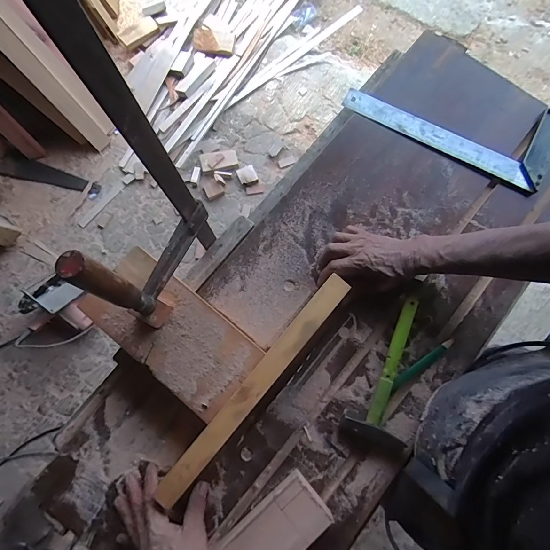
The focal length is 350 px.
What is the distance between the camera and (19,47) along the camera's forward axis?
1.12 m

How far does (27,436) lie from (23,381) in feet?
0.64

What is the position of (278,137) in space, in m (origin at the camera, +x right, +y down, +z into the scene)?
(0.013, -0.582, 1.477)

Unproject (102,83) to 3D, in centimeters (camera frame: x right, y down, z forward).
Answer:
(-11.9, -13.2, 24.0)

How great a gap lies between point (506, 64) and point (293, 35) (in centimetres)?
107.8

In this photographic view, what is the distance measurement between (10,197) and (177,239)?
1365 millimetres

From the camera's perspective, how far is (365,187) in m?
0.58

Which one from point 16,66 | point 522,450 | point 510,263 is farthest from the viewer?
point 16,66

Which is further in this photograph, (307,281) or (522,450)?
(307,281)

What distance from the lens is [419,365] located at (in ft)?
1.71

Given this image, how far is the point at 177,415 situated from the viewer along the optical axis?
1.707 ft

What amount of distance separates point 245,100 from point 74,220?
871mm

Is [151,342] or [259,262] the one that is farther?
[259,262]

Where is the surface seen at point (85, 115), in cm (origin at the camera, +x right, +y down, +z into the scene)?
(-73.8, -62.1, 135.3)

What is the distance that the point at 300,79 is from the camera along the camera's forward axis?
152.5cm

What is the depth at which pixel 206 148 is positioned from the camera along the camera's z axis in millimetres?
1460

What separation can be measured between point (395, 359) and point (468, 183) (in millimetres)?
328

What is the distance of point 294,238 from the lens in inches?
22.15

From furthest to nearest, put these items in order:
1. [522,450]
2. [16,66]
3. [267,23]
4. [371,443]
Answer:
[267,23] > [16,66] > [371,443] > [522,450]

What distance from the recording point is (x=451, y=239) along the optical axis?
48.4cm

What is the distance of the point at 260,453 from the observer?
1.637 feet

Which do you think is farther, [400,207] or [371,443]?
[400,207]

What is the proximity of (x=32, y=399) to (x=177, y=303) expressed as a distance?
1166 mm
